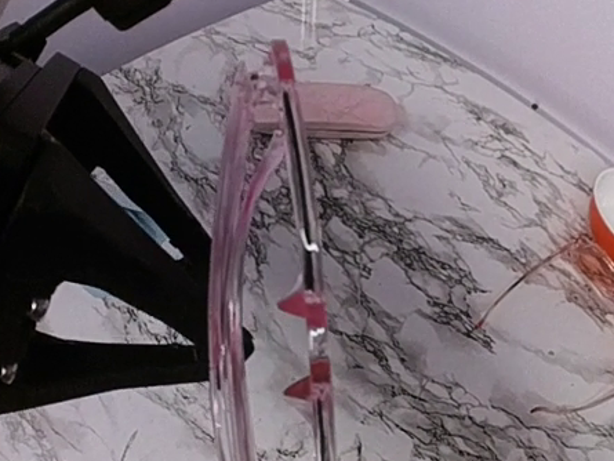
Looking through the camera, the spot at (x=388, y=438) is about 31.7 centimeters away.
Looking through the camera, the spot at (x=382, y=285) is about 39.4 centimeters away.
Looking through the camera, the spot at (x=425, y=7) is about 64.0 centimeters away.
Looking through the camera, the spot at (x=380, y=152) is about 48.8 centimeters away.
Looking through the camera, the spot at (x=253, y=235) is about 41.9 centimeters away.
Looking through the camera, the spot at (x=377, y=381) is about 34.4 centimeters away.
